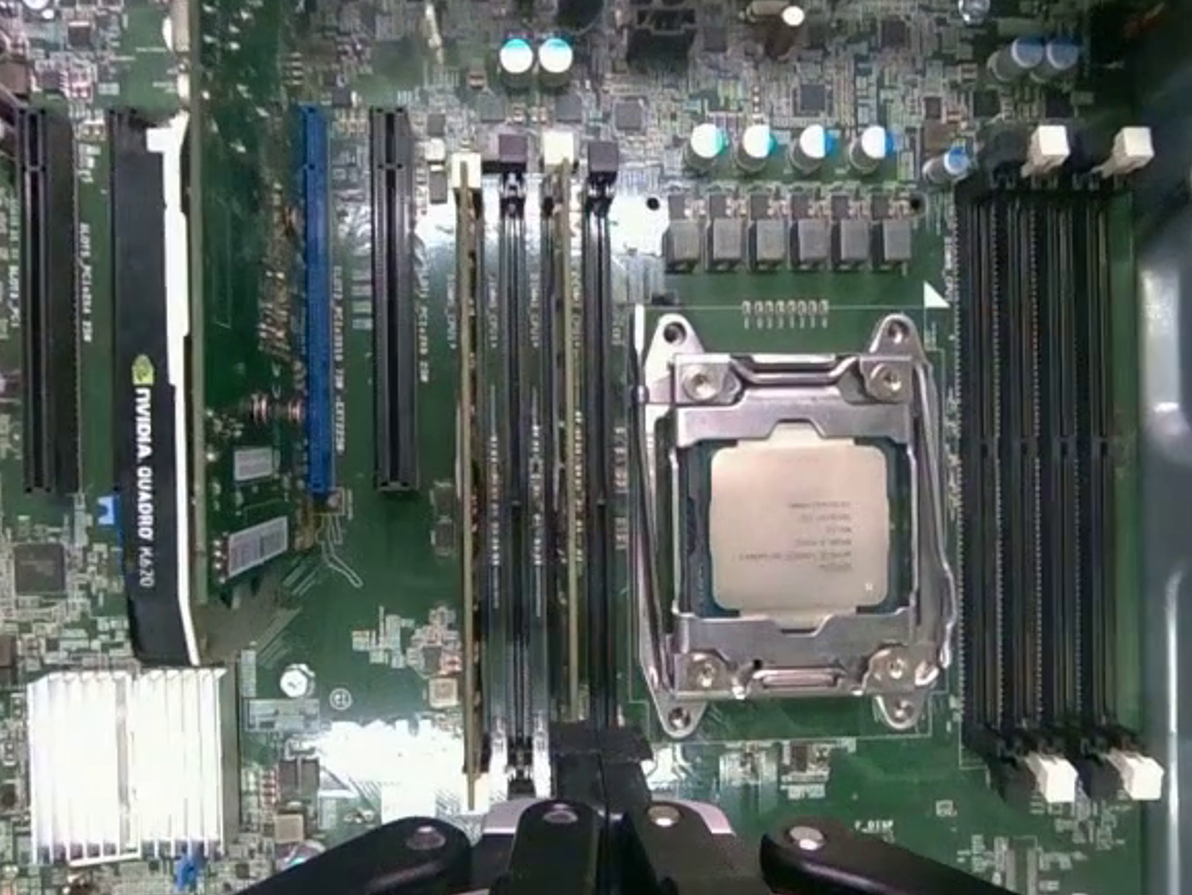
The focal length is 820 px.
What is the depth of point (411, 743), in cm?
19.9
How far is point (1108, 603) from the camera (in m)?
0.20
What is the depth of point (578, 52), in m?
0.20
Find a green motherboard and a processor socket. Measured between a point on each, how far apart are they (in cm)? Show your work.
Green motherboard: at (302, 724), depth ≈ 19.8 cm
Processor socket: at (795, 528), depth ≈ 19.5 cm
Difference across the image ≈ 12.8 cm
Depth difference = 19.8 − 19.5 = 0.3 cm
Straight-line distance = √(difference across the image² + depth difference²) = √(12.8² + 0.3²) = 12.8 cm
